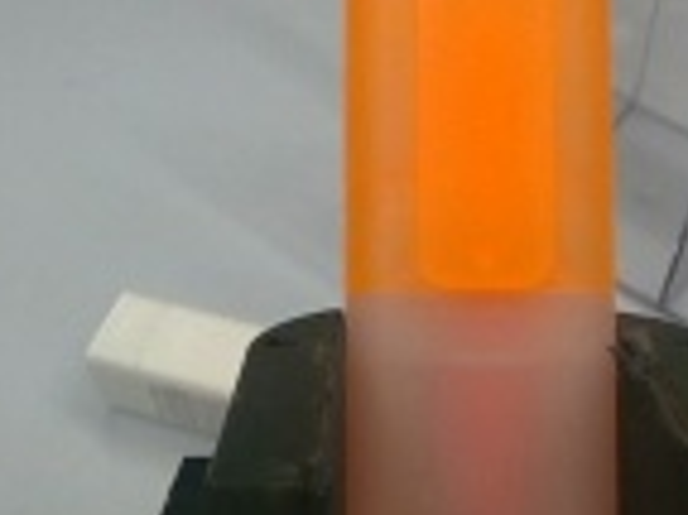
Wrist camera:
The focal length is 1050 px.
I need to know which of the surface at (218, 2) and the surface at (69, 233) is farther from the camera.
The surface at (218, 2)
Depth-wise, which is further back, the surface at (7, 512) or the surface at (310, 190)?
The surface at (310, 190)
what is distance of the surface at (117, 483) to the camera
About 0.214 m
